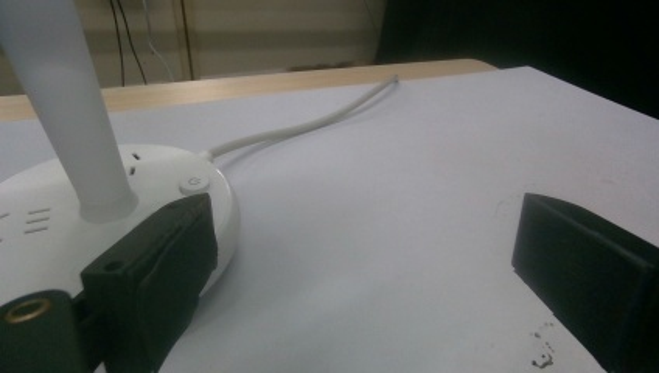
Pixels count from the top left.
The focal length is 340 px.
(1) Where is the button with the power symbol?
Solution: It is on top of the round base, next to the stem.
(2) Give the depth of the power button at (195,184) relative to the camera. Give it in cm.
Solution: Approximately 17.6 centimetres
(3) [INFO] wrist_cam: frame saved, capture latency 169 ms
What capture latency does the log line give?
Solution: The log line gives a capture latency of 169 ms.
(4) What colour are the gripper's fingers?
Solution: The gripper's fingers are black.
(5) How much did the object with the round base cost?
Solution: Can't tell from the photo.
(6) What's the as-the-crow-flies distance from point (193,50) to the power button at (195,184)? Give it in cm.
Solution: Approximately 131.3 centimetres
